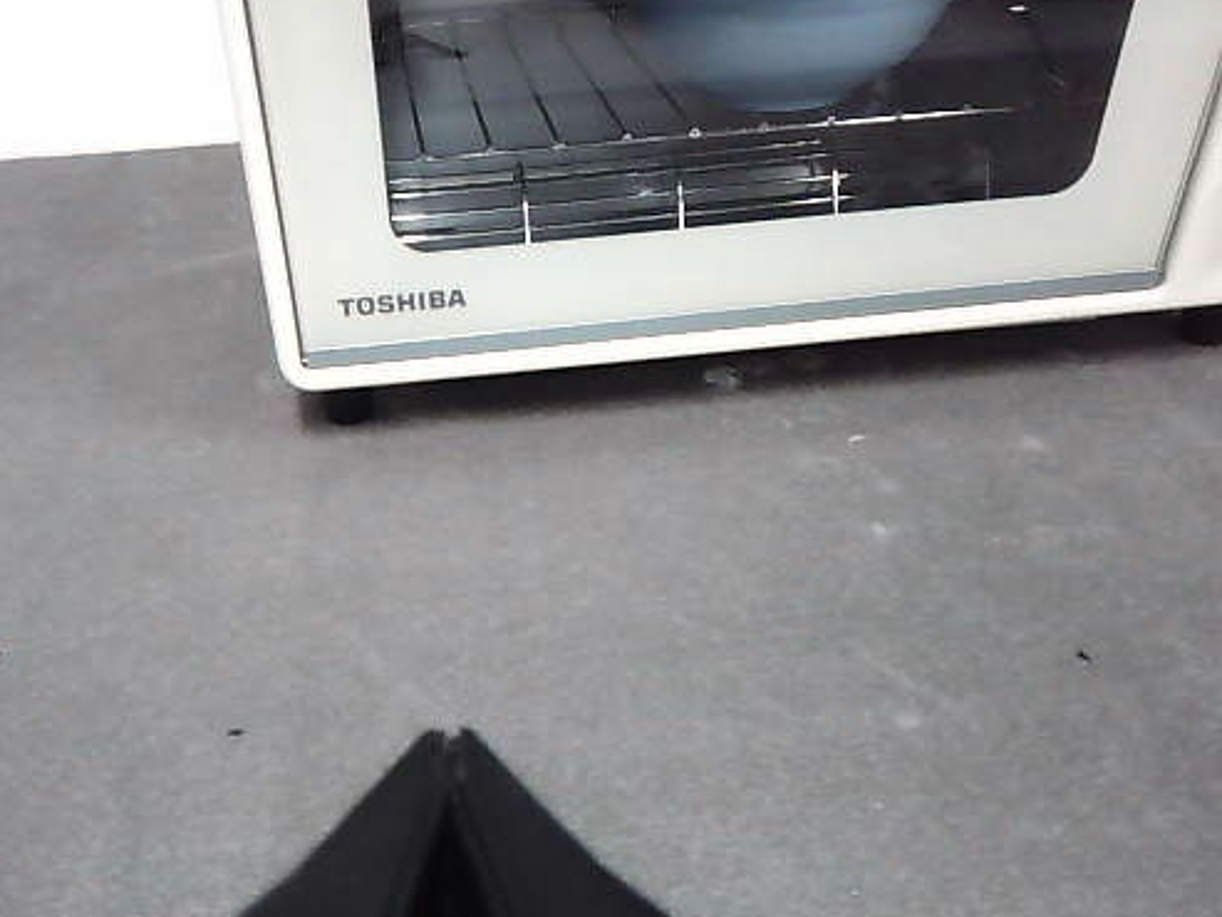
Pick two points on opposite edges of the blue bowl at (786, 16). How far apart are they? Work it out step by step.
Actual size ~ 8.4 cm
Opposite edges: (648, 27), (933, 27)
Apparent size = 933 - 648 = 285 px
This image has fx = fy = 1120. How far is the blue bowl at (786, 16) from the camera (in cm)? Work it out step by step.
Distance = focal length * actual size / apparent size = 1120 * 8.4 / 285 = 33.0 cm
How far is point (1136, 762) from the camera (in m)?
0.262
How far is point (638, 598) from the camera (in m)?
0.321
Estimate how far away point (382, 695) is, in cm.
29.6
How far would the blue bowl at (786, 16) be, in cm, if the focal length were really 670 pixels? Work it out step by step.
Distance = focal length * actual size / apparent size = 670 * 8.4 / 285 = 19.7 cm
